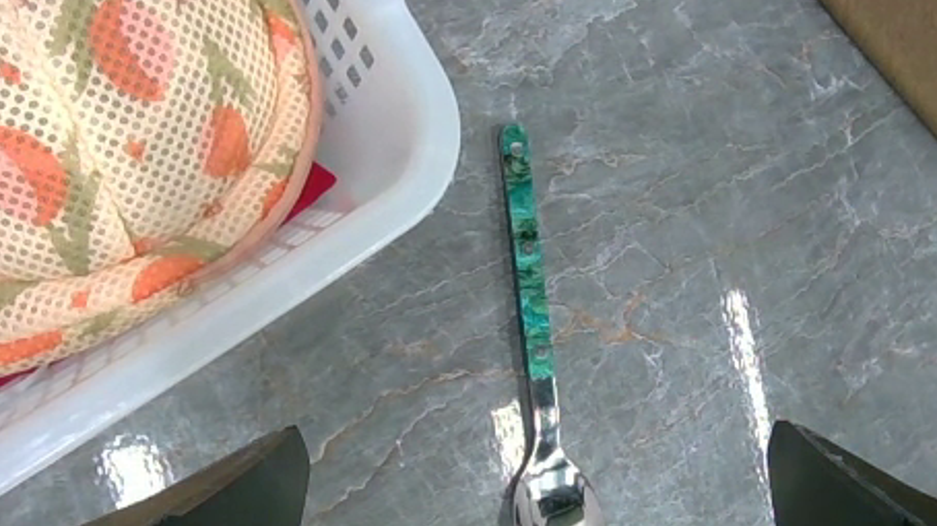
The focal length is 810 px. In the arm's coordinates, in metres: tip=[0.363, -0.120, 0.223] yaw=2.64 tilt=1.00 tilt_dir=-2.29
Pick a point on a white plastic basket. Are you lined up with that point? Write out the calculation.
White plastic basket: at (389, 143)
Spot straight below the gripper: (385, 426)
Gap right in the picture: about -0.011 m
Gap up in the picture: about 0.095 m
Picture right, in the arm's axes = (cos(yaw), sin(yaw)) = (cos(2.64), sin(2.64)) = (-0.877, 0.481)
Picture up, in the arm's axes = (-sin(yaw), cos(yaw)) = (-0.481, -0.877)
Move = gap right * picture right + gap up * picture up = -0.011 * (-0.877, 0.481) + 0.095 * (-0.481, -0.877) = (-0.036, -0.089) m
Target = tip + move = (0.363, -0.120) + (-0.036, -0.089) = (0.327, -0.209) m
Length of the move = sqrt((-0.036)^2 + (-0.089)^2) = 0.096 m
Lined up (within 0.02 m)? 0.096 >= 0.02, so no
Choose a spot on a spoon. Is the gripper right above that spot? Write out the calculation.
Spoon: at (558, 514)
Spot straight below the gripper: (385, 426)
Gap right in the picture: about 0.069 m
Gap up in the picture: about -0.038 m
Picture right, in the arm's axes = (cos(yaw), sin(yaw)) = (cos(2.64), sin(2.64)) = (-0.877, 0.481)
Picture up, in the arm's axes = (-sin(yaw), cos(yaw)) = (-0.481, -0.877)
Move = gap right * picture right + gap up * picture up = 0.069 * (-0.877, 0.481) + (-0.038) * (-0.481, -0.877) = (-0.042, 0.067) m
Target = tip + move = (0.363, -0.120) + (-0.042, 0.067) = (0.321, -0.053) m
Length of the move = sqrt((-0.042)^2 + 0.067^2) = 0.079 m
Lined up (within 0.02 m)? 0.079 >= 0.02, so no
